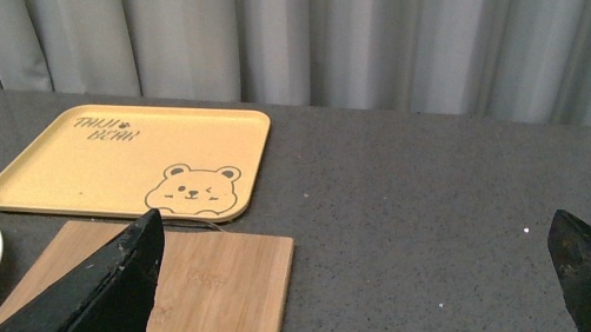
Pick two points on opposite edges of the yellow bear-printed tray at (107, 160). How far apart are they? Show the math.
Real size: about 31.2 cm
Edges: (20, 155), (258, 167)
Size in the image = sqrt((258 - 20)^2 + (167 - 155)^2) = 238 px
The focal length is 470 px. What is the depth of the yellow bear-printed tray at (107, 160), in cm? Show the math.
Distance = focal length * real size / size in the image = 470 * 31.2 / 238 = 61.6 cm
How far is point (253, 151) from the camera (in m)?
0.626
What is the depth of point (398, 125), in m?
0.695
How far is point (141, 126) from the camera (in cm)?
68.3
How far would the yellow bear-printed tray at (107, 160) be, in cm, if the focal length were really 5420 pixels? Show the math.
Distance = focal length * real size / size in the image = 5420 * 31.2 / 238 = 710.5 cm
